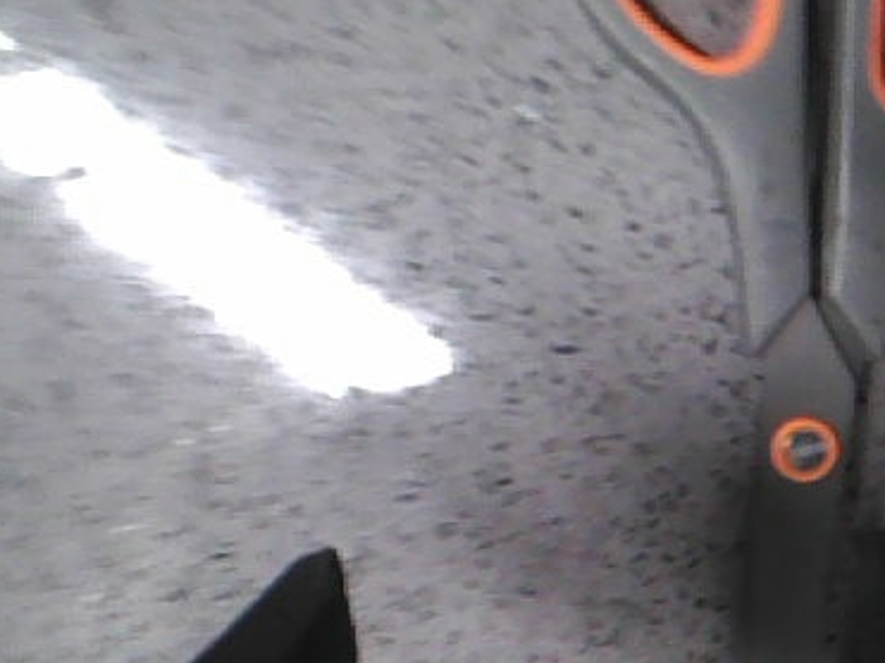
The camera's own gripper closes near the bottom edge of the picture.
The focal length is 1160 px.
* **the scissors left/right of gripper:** Right.
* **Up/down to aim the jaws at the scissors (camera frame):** Up.
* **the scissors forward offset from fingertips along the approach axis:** 8.5cm.
